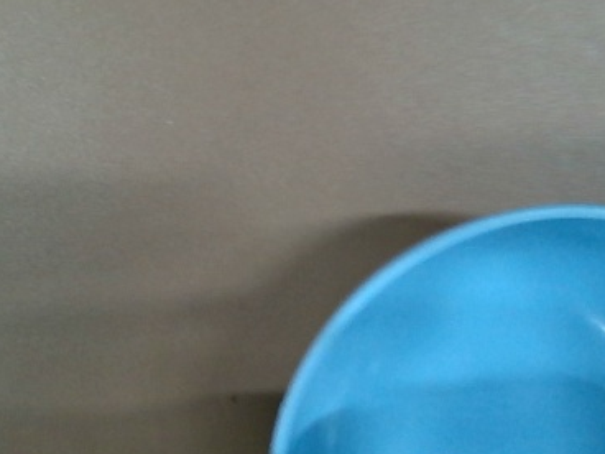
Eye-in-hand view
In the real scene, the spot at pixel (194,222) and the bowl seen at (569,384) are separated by 124 mm, point to point.
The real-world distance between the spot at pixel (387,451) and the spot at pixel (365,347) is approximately 34 mm.
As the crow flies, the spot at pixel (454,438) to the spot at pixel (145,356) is 98 mm.
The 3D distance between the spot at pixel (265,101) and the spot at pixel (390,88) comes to 36 mm.
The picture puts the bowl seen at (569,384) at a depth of 193 mm.
